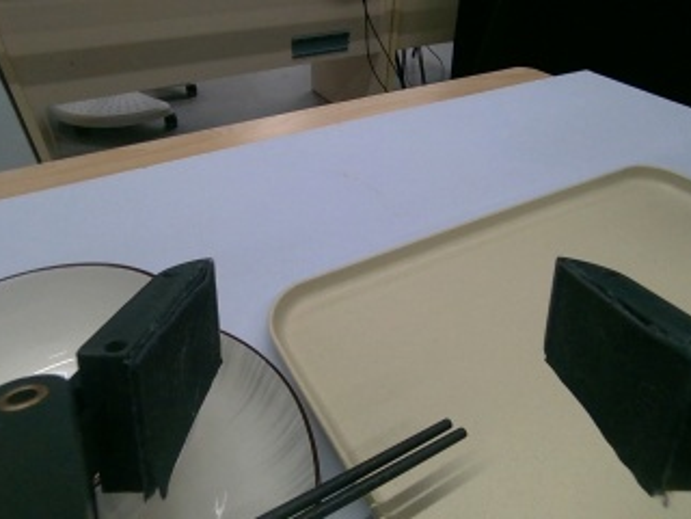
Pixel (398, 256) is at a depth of 0.31 meters.
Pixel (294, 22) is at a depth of 1.38 meters.
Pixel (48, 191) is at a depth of 0.37 meters.
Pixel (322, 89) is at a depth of 2.00 meters.
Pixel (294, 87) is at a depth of 2.06 meters.
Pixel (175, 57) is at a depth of 1.26 meters.
